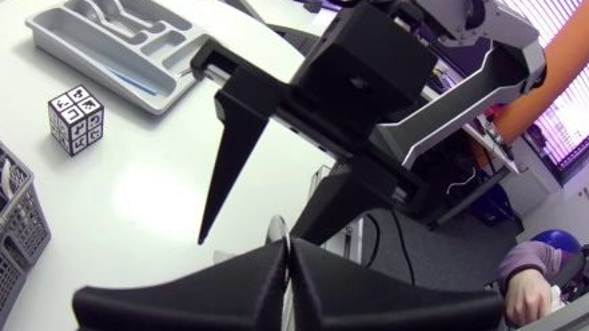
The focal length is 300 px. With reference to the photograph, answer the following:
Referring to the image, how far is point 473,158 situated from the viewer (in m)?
1.61

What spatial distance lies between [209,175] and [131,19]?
0.42m

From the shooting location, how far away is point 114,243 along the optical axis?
0.984 feet

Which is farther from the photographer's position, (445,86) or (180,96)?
(445,86)

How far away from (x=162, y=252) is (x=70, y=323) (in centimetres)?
14.5

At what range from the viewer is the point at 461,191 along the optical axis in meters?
1.86

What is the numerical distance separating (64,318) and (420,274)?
1714mm

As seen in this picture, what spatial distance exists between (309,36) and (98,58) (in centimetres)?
75.7

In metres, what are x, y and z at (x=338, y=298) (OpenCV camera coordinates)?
(0.008, 0.023, 0.049)

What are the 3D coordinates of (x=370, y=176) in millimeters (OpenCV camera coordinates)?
(42, 6, 162)

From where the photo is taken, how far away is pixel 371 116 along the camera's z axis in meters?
0.15

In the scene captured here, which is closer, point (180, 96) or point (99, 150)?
point (99, 150)

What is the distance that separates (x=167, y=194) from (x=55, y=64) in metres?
0.34

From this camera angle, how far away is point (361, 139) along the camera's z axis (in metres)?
0.16

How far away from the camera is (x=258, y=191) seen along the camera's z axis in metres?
0.46

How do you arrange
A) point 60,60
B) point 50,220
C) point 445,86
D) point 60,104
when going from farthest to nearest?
point 445,86
point 60,60
point 60,104
point 50,220

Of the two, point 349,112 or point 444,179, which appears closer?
point 349,112

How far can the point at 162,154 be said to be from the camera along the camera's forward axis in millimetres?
411

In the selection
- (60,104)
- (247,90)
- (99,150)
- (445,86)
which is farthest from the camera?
(445,86)

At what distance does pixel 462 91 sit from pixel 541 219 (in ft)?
11.67

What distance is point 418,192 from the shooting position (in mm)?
177

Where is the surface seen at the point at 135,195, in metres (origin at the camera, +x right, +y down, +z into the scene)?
(-0.205, 0.039, 0.352)

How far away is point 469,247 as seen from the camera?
2.01 metres
